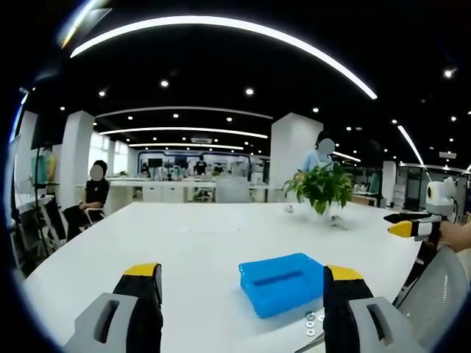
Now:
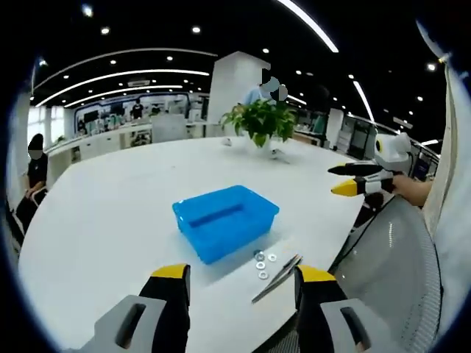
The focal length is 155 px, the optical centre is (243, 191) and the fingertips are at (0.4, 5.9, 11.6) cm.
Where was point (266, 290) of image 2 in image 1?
[311, 345]
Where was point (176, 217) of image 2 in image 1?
[241, 275]
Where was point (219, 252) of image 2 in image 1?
[275, 310]
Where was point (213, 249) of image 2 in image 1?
[270, 306]
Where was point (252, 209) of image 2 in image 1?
[310, 275]
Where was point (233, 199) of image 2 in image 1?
[294, 265]
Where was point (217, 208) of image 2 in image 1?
[279, 272]
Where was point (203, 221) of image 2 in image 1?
[264, 283]
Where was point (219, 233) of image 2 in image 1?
[277, 294]
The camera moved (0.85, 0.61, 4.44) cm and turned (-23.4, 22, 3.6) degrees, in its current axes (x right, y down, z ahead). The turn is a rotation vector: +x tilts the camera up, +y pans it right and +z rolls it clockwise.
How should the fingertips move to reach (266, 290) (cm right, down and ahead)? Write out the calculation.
In image 1: (311, 345)
Lens distortion: too large to triangulate
Estimated depth ≈ 19.1 cm
Right of the camera ≈ 3.4 cm
Down from the camera ≈ 14.5 cm
From the fingertips = (right, down, depth) - fingertips = (3.4, 14.5, 19.1) - (0.4, 5.9, 11.6) = (3.0, 8.6, 7.5) cm
Between the fingers? no
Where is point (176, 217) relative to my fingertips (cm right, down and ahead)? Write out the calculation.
In image 1: (241, 275)
Lens distortion: too large to triangulate
Estimated depth ≈ 24.6 cm
Right of the camera ≈ -11.4 cm
Down from the camera ≈ 4.4 cm
From the fingertips = (right, down, depth) - fingertips = (-11.4, 4.4, 24.6) - (0.4, 5.9, 11.6) = (-11.8, -1.5, 13.0) cm
Between the fingers? no
